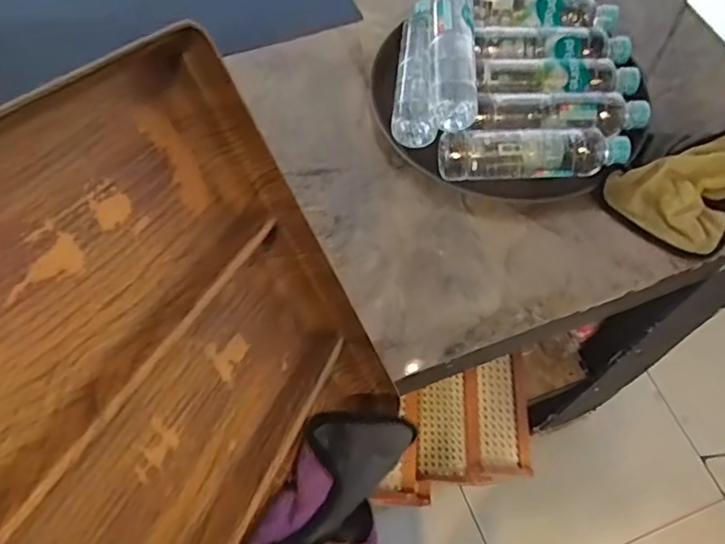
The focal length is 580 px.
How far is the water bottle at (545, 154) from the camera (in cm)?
67.5
